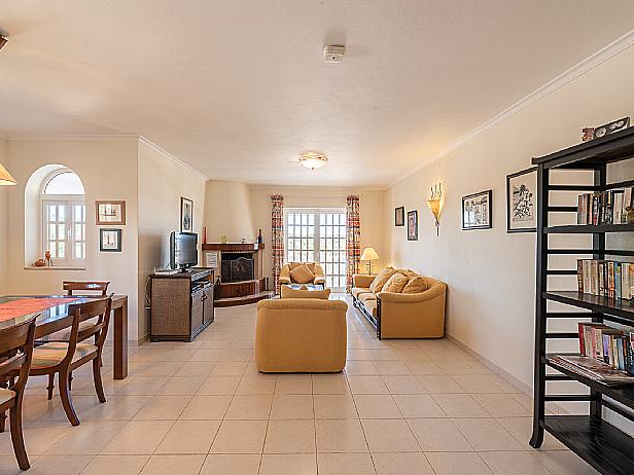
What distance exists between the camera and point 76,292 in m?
5.47

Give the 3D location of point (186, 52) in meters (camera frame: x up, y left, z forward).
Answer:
(1.27, 0.90, 2.85)

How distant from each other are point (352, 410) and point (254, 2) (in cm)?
302

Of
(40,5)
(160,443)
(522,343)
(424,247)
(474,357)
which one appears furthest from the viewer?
(424,247)

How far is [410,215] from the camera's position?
8008 millimetres

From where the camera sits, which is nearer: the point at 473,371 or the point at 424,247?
the point at 473,371

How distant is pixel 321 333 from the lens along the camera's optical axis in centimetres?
434

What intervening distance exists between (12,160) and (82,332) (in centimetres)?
336

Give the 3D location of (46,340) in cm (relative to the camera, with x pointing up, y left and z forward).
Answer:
(-103, 270, 410)

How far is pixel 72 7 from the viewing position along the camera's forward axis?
229 cm

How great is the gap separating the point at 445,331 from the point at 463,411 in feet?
8.66

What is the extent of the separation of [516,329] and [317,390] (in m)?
1.97

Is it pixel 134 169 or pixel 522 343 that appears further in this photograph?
pixel 134 169

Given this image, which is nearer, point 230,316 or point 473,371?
point 473,371

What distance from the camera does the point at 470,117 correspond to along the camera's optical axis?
438 centimetres

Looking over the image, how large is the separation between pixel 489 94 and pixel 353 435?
3.03 m

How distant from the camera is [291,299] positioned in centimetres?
440

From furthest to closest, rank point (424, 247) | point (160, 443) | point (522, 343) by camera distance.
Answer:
point (424, 247) → point (522, 343) → point (160, 443)

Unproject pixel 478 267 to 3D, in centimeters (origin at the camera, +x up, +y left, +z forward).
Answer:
(-35, -187, 487)

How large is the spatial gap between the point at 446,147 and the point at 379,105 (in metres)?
2.21

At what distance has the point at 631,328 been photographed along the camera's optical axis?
2.67 m

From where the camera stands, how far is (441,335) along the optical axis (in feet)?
19.3

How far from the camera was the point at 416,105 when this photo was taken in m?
3.97
